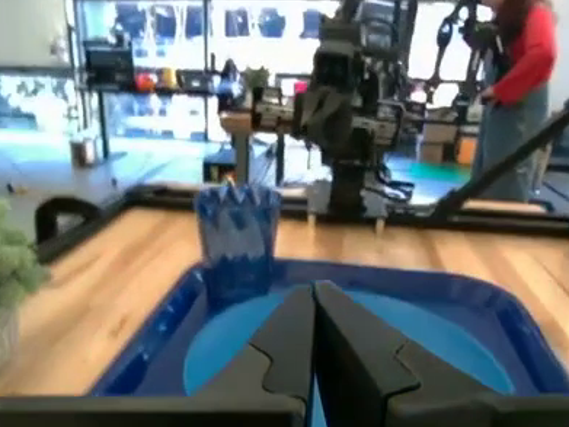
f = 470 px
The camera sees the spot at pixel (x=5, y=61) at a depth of 13.4 feet.
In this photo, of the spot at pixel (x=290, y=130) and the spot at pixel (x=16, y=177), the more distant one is the spot at pixel (x=16, y=177).
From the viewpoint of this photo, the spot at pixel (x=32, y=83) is 13.5 feet away.
